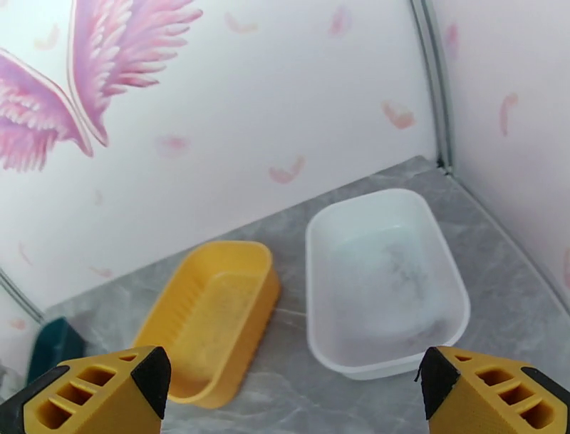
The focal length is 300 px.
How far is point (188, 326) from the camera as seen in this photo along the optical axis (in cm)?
42.3

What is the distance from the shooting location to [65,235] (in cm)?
52.3

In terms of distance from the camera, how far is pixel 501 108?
12.66 inches

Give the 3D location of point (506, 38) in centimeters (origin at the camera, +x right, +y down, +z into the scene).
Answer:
(26.6, -22.2, 23.7)

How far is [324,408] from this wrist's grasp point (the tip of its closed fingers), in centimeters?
24.1

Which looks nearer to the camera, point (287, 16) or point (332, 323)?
point (332, 323)

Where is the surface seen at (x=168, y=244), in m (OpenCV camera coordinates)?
(-0.252, 0.052, 0.578)

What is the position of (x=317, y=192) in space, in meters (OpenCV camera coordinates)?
(0.047, -0.050, 0.562)

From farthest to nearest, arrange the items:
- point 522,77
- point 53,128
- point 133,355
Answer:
point 53,128
point 522,77
point 133,355

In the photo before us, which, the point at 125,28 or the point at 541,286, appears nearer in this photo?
the point at 541,286

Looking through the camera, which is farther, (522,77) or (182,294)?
(182,294)

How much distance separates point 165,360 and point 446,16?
1.683 ft

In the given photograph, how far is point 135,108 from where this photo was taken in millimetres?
419

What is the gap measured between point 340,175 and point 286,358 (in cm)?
33.9

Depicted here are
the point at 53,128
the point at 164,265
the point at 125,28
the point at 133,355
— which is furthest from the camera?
the point at 164,265

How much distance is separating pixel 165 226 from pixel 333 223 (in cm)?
33.1

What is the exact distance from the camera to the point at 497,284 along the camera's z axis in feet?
0.977

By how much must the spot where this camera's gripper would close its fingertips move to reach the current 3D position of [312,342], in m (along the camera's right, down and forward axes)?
(0.017, 0.070, 0.184)

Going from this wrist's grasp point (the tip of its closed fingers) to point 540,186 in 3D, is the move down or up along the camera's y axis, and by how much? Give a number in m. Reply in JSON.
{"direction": "up", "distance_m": 0.093}

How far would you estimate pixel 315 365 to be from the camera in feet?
1.047

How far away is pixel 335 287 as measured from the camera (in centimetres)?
39.2

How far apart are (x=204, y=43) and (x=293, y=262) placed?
36.5cm

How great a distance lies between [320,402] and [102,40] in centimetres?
59.3

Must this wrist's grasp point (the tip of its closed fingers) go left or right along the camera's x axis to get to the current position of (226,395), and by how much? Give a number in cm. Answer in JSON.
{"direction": "left", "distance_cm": 7.8}

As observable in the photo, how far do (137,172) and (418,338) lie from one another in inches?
19.96

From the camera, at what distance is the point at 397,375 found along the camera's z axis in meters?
0.272

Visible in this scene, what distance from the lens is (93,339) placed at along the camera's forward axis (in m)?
0.473
